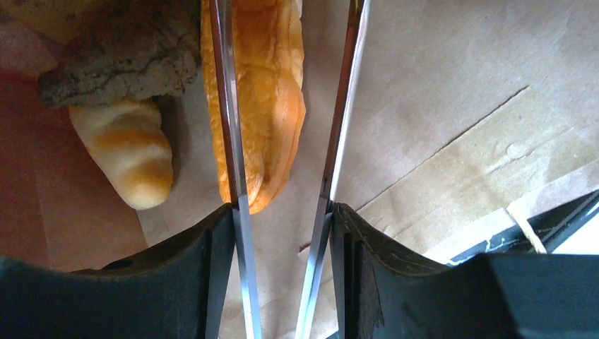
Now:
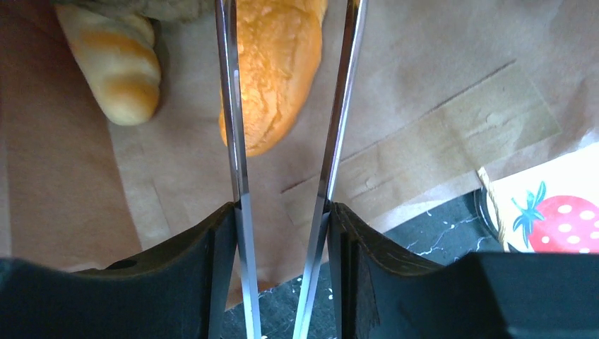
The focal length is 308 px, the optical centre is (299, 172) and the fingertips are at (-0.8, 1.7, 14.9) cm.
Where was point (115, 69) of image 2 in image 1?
[129, 163]
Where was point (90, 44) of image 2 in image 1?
[104, 145]
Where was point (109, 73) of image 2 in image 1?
[125, 167]
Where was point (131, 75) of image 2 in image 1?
[144, 163]
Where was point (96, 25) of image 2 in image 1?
[105, 126]
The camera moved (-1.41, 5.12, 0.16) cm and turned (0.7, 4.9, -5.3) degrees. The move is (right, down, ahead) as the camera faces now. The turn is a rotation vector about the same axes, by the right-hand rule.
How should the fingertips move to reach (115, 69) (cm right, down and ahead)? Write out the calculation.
In image 1: (129, 163)
Lens distortion: small
With the camera's turn undone = (129, 163) rotated by (-0.7, -4.9, 5.3) degrees = (94, 149)
Shift in y = 149 - 69 = 80 px
Pixels from centre = 149 - 172 = -23 px
Depth = (focal length * move down - pixels from centre * move ahead) / shift = (308 * 5.12 - (-23) * 0.16) / 80 = (1576.96 - (-3.68)) / 80 = 1580.64 / 80 = 19.8 cm
Right of the camera: about -12.0 cm
Down from the camera: about -6.7 cm
Offset = (right, down, depth) - fingertips = (-12.0, -6.7, 19.8) - (-0.8, 1.7, 14.9) = (-11.2, -8.4, 4.9) cm
Between the fingers? no
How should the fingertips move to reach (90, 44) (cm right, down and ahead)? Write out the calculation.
In image 1: (104, 145)
Lens distortion: small
With the camera's turn undone = (104, 145) rotated by (-0.7, -4.9, 5.3) degrees = (69, 127)
Shift in y = 127 - 44 = 83 px
Pixels from centre = 127 - 172 = -45 px
Depth = (focal length * move down - pixels from centre * move ahead) / shift = (308 * 5.12 - (-45) * 0.16) / 83 = (1576.96 - (-7.2)) / 83 = 1584.16 / 83 = 19.1 cm
Right of the camera: about -13.2 cm
Down from the camera: about -8.2 cm
Offset = (right, down, depth) - fingertips = (-13.2, -8.2, 19.1) - (-0.8, 1.7, 14.9) = (-12.4, -9.9, 4.2) cm
Between the fingers? no
